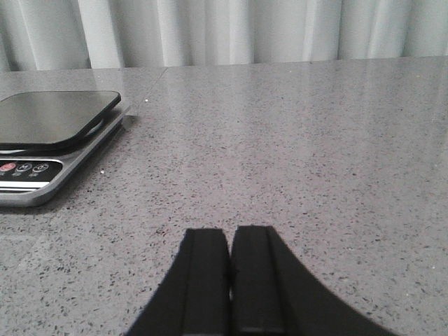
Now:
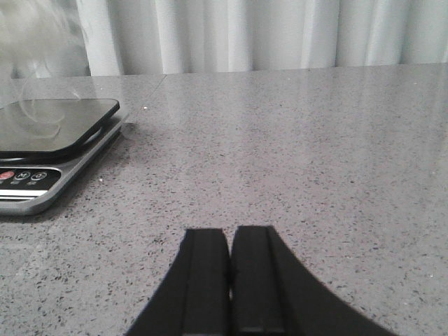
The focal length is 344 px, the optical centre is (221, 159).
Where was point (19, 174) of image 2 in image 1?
[20, 166]
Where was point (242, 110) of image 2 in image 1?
[244, 102]
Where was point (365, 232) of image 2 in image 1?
[367, 224]
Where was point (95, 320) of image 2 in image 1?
[98, 310]
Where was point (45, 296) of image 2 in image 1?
[47, 286]
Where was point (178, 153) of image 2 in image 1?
[180, 146]
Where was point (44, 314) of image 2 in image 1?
[47, 304]
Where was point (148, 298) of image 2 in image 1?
[150, 290]
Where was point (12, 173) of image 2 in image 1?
[13, 165]
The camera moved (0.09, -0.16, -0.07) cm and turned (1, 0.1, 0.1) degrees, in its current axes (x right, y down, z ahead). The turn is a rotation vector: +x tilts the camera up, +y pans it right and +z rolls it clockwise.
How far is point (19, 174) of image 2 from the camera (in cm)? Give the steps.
Same point in image 1: (20, 166)
Lens distortion: small
With the camera's turn undone = (20, 166) rotated by (-1, -0.1, -0.1) degrees = (19, 172)
Disparity in y = 172 - 174 = -2 px, too small to triangulate
Depth ~ 29.2 cm
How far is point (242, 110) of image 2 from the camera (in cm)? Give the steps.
Same point in image 1: (244, 102)
Lens distortion: small
With the camera's turn undone = (244, 102) rotated by (-1, -0.1, -0.1) degrees = (243, 108)
Disparity in y = 108 - 110 = -2 px, too small to triangulate
Depth ~ 47.8 cm
